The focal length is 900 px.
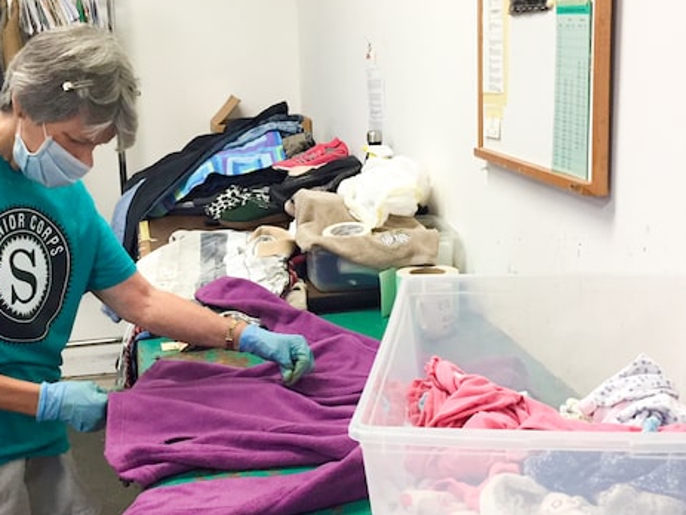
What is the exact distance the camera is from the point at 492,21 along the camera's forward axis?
171 centimetres

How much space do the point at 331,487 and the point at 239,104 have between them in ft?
10.8

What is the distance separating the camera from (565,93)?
4.79ft

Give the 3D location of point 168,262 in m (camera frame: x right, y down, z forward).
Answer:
(-0.47, 0.01, 2.38)

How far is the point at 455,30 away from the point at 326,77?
166cm

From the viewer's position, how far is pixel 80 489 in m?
1.80

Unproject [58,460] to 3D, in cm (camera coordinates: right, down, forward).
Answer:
(-56, 40, 174)

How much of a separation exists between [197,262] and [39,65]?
97 cm

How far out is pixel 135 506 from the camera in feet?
4.15

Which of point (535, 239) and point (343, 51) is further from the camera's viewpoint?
point (343, 51)

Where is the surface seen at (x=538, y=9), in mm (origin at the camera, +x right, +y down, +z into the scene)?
(323, -412, 1513)

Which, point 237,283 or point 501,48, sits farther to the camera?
point 237,283

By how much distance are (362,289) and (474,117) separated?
0.49 m

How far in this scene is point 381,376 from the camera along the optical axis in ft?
3.44

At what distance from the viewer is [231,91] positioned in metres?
4.32

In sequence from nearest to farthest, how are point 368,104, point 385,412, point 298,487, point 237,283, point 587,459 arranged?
point 587,459, point 385,412, point 298,487, point 237,283, point 368,104

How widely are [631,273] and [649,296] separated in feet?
0.16

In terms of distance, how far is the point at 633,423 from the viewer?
1.06 metres

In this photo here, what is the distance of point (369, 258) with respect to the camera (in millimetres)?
2062

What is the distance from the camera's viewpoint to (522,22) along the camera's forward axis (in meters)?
1.58

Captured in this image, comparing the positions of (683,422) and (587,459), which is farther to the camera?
(683,422)

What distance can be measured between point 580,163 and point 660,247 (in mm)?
214

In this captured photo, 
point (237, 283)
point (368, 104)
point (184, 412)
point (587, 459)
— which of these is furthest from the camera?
point (368, 104)
